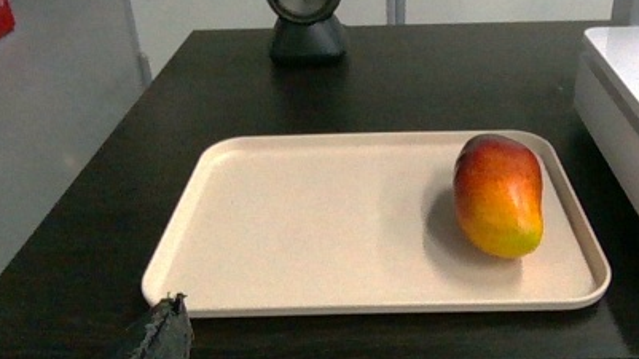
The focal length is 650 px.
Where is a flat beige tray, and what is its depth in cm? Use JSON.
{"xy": [294, 224], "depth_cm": 49.0}
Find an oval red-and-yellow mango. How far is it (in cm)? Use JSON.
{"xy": [501, 192], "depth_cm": 42.4}
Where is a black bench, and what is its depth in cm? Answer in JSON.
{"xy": [372, 75], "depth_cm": 73.2}
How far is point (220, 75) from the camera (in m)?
0.74
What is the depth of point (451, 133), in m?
0.58
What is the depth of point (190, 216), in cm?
50.0
